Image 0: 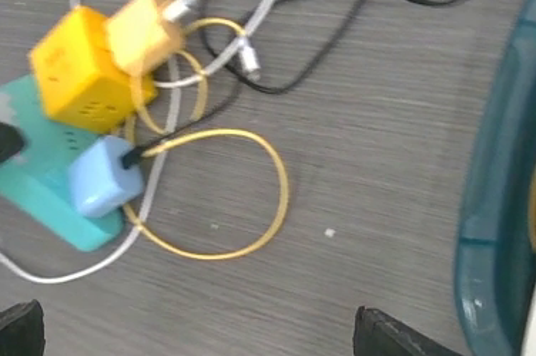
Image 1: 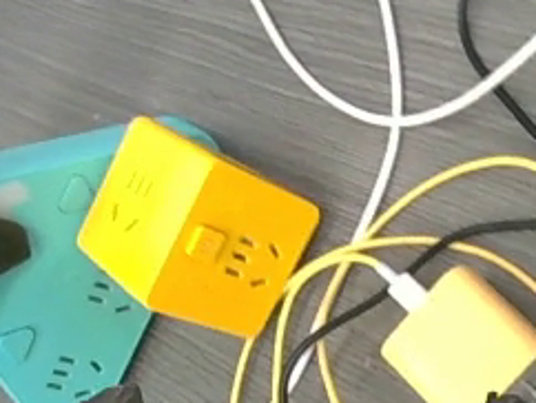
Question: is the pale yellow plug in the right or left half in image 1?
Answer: right

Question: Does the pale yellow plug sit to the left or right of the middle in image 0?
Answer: left

